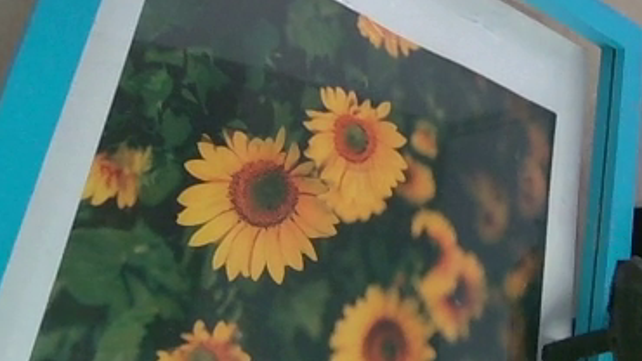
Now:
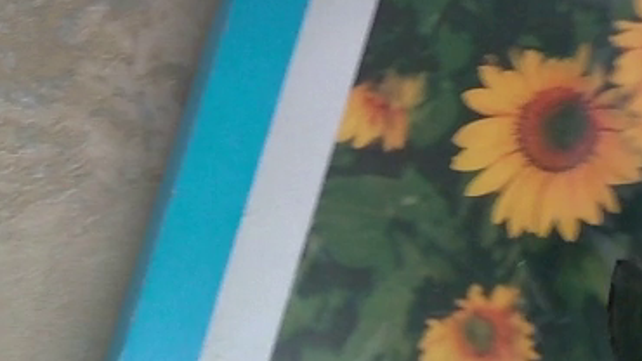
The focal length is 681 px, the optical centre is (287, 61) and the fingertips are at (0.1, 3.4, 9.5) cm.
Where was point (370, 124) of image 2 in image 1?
[106, 185]
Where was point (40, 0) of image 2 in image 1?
out of view
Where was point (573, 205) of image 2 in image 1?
[280, 254]
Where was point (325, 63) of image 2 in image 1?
[79, 139]
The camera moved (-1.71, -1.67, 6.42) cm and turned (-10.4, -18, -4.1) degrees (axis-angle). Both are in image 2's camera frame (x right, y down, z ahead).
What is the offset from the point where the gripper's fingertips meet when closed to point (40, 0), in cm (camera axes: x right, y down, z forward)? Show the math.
Match in image 1: out of view, so can't triangulate
Estimated depth ≈ 17.5 cm
Right of the camera = (x - centre x) · depth / focal length = (40 - 287) · 17.5 / 681 = -6.3 cm
Down from the camera = (y - centre y) · depth / focal length = (0 - 61) · 17.5 / 681 = -1.6 cm
From the fingertips = (right, down, depth) - fingertips = (-6.3, -1.6, 17.5) - (0.1, 3.4, 9.5) = (-6.4, -5.0, 8.0) cm
Between the fingers? no
